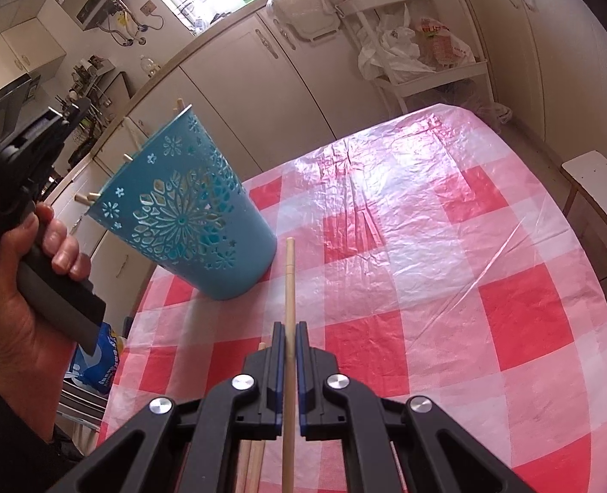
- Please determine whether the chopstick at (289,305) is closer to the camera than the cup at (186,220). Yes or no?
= Yes.
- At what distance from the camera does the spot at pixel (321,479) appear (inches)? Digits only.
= 4.3
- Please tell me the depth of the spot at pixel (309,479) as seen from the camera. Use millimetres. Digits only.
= 111
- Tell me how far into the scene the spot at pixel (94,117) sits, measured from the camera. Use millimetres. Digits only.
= 1197
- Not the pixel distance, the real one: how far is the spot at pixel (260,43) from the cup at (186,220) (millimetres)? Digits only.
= 920
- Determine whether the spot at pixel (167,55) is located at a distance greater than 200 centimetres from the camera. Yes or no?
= No.
